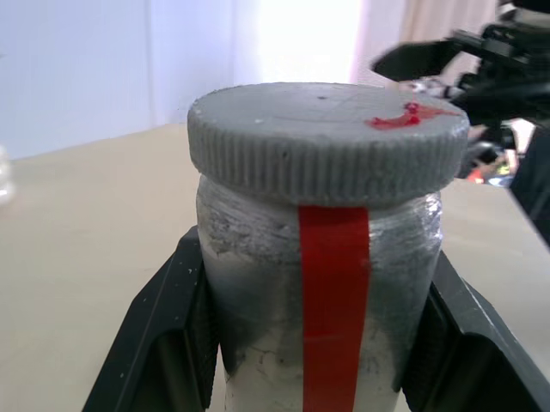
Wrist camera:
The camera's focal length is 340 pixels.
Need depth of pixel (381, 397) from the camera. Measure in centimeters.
The depth is 6.7 cm.
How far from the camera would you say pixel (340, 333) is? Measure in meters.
0.058 m.
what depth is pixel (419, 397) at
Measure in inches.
About 2.6 in.
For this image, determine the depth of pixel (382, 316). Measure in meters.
0.058 m from the camera.
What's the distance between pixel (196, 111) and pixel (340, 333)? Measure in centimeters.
Roughly 4.6 cm in a straight line.
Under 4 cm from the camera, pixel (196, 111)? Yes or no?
no
